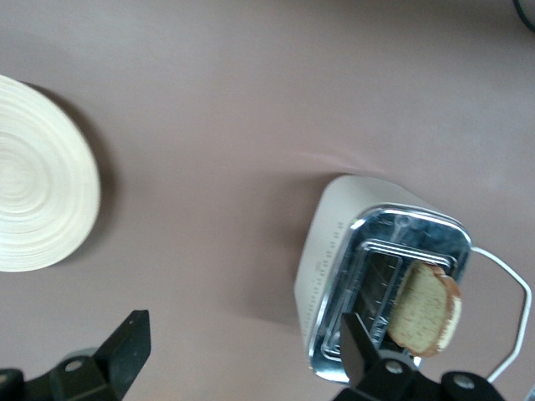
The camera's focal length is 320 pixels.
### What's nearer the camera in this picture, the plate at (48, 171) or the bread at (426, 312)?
The bread is the nearer one.

